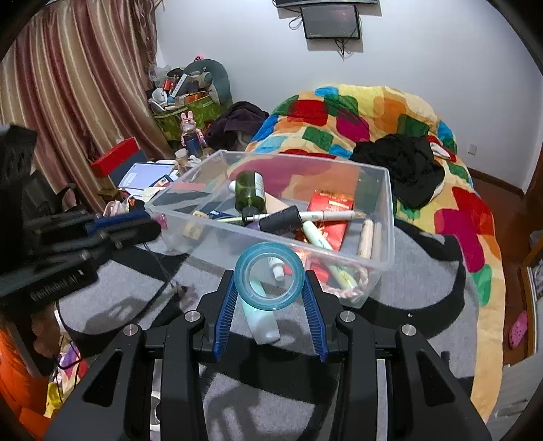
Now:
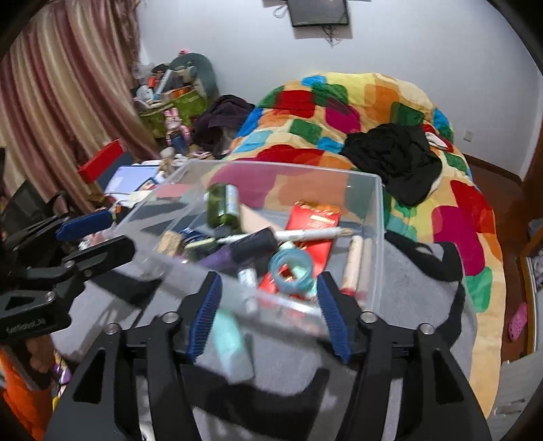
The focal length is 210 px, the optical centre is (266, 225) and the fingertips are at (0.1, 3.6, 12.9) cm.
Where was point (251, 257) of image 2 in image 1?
[280, 229]
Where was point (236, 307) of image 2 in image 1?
[263, 276]
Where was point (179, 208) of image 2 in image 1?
[203, 195]
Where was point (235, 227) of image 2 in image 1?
[261, 209]
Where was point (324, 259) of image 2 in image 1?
[340, 237]
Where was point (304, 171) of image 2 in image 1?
[322, 164]
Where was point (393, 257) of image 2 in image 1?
[401, 237]
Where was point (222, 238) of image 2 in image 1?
[250, 217]
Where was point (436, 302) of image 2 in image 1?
[439, 278]
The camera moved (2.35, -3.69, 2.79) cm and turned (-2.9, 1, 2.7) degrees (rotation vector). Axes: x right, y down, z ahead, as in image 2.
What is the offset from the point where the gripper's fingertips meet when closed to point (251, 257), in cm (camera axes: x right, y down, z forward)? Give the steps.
Match in image 1: (280, 229)
Lens distortion: small
With the camera's turn undone = (280, 229) rotated by (2.9, -1, -2.7) degrees = (276, 218)
Parallax in y = 218 - 257 = -39 px
Pixels from centre = 218 - 225 = -7 px
Depth = (focal length * move down - pixels from centre * move ahead) / parallax = (210 * (-3.69) - (-7) * 2.79) / (-39) = (-774.9 - (-19.53)) / (-39) = -755.37 / (-39) = 19.4 cm
Right of the camera = (x - centre x) * depth / focal length = (251 - 266) * 19.4 / 210 = -1.4 cm
Down from the camera = (y - centre y) * depth / focal length = (257 - 225) * 19.4 / 210 = 3.0 cm
Offset = (right, down, depth) - fingertips = (-1.4, 3.0, 19.4) - (0.1, 3.6, 12.9) = (-1.5, -0.6, 6.5) cm
Between the fingers? no
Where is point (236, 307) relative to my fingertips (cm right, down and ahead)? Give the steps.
Match in image 1: (263, 276)
Lens distortion: too large to triangulate
Depth by eye: about 17.0 cm
Right of the camera: about -2.6 cm
Down from the camera: about 7.1 cm
Offset = (right, down, depth) - fingertips = (-2.6, 7.1, 17.0) - (0.1, 3.6, 12.9) = (-2.7, 3.5, 4.1) cm
Between the fingers? no
